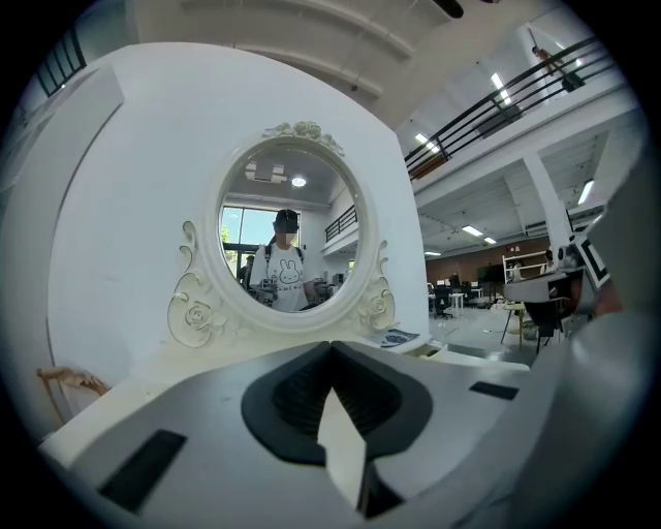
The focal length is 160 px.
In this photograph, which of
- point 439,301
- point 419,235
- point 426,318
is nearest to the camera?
point 426,318

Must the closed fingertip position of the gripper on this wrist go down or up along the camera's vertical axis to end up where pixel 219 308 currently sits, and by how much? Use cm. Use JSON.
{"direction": "down", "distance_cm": 5.9}

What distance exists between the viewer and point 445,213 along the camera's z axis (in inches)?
119.85

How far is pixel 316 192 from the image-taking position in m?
0.522

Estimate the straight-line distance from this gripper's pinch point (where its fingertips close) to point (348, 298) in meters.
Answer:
0.336

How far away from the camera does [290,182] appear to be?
492 mm

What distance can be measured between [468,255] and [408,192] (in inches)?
215.45

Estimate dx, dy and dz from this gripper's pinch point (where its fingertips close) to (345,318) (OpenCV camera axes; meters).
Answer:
(0.041, 0.117, 0.328)

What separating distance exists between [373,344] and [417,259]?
0.503 meters

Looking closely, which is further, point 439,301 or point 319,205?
point 439,301

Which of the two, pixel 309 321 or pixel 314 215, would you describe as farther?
pixel 314 215

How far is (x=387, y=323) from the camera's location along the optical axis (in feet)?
1.608

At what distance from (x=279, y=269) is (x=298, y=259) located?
6.5 cm

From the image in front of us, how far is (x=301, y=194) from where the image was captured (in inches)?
19.74

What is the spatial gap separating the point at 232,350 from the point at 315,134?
719 millimetres

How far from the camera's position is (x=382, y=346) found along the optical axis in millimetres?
363

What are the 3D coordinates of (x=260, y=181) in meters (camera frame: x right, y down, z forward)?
(-0.219, -0.256, 0.447)

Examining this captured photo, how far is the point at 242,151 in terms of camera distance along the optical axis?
1.231 ft

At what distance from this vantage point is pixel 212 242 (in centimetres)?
32.1

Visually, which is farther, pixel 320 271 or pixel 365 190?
pixel 365 190

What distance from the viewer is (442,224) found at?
3561 mm

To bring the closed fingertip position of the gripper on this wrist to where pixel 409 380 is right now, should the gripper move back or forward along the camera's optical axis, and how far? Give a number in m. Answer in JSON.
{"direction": "back", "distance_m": 0.057}

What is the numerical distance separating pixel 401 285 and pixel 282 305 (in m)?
0.476

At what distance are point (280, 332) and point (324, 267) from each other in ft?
0.757

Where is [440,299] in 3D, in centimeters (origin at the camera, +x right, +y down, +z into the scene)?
(353.9, 122.3, 423.8)

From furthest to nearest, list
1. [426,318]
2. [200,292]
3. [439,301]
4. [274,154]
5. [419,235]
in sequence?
[439,301]
[419,235]
[426,318]
[274,154]
[200,292]

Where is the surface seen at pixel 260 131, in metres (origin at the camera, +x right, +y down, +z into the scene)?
(-0.227, -0.431, 0.406)
